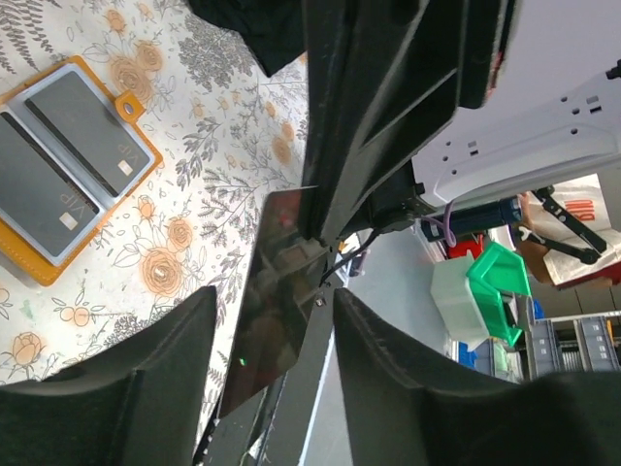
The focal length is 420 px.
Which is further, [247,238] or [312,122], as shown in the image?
[247,238]

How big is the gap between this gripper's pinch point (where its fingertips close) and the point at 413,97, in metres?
0.09

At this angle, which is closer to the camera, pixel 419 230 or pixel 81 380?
pixel 81 380

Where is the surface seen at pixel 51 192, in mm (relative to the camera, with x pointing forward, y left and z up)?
(261, 170, 27)

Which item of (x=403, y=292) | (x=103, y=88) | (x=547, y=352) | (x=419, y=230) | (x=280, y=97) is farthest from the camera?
(x=547, y=352)

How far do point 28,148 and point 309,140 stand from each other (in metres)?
0.21

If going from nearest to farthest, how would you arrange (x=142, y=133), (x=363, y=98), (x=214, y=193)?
1. (x=363, y=98)
2. (x=142, y=133)
3. (x=214, y=193)

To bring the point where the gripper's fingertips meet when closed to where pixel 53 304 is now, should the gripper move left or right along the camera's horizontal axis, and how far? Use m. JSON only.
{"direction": "left", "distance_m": 0.153}

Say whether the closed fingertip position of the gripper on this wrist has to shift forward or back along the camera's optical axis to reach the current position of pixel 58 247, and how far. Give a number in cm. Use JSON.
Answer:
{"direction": "forward", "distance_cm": 10.6}

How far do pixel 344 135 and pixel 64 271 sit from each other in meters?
0.23

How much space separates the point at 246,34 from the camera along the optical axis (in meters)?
0.52

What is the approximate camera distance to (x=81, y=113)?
0.961 ft

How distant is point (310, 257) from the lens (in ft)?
0.52

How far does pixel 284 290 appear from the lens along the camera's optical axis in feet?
0.49

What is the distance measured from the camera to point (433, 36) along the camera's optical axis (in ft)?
0.48

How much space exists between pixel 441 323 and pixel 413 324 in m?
0.17

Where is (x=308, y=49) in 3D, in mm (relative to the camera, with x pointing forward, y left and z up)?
(139, 1, 61)

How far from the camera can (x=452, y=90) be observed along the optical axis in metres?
0.17

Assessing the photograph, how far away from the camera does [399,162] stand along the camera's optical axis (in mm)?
168

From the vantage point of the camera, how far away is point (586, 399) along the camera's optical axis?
33 millimetres

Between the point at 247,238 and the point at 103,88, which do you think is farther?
the point at 247,238

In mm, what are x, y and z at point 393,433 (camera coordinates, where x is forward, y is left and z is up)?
(70, -14, -33)

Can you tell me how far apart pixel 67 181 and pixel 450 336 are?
33.96 inches

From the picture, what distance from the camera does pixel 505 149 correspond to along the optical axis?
1.401ft

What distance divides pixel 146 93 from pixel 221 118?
0.323 ft

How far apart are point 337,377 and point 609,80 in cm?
40.7

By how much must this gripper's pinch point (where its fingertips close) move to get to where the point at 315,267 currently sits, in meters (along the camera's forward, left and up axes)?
(0.015, -0.015, 0.007)
